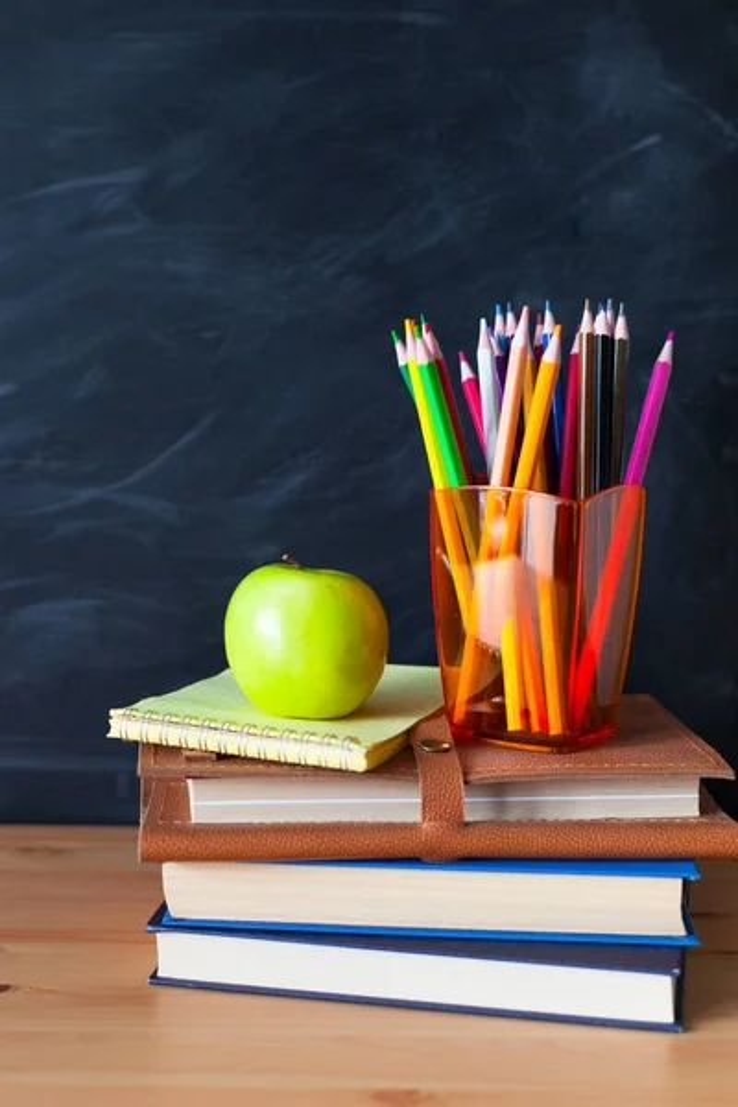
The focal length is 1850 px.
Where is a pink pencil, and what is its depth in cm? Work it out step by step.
Pixel: (622, 534)
Opposite edges: (574, 726), (670, 331)
Span in pixels = sqrt((670 - 574)^2 + (726 - 331)^2) = 406 px
Actual span: about 16.7 cm
Depth = focal length * actual span / span in pixels = 1850 * 16.7 / 406 = 76.1 cm
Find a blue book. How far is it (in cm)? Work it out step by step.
Pixel: (432, 973)
Opposite edges: (159, 954), (679, 991)
Span in pixels = sqrt((679 - 159)^2 + (991 - 954)^2) = 521 px
Actual span: about 19.9 cm
Depth = focal length * actual span / span in pixels = 1850 * 19.9 / 521 = 70.7 cm
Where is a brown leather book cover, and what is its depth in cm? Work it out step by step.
Pixel: (499, 762)
Opposite edges: (139, 768), (714, 751)
Span in pixels = sqrt((714 - 139)^2 + (768 - 751)^2) = 575 px
Actual span: about 22.6 cm
Depth = focal length * actual span / span in pixels = 1850 * 22.6 / 575 = 72.7 cm
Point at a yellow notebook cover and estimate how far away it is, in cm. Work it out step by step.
Pixel: (277, 735)
Opposite edges: (111, 727), (440, 705)
Span in pixels = sqrt((440 - 111)^2 + (727 - 705)^2) = 330 px
Actual span: about 13.2 cm
Depth = focal length * actual span / span in pixels = 1850 * 13.2 / 330 = 74.0 cm
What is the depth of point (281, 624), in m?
0.76
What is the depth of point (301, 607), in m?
0.76
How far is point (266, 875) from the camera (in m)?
0.71
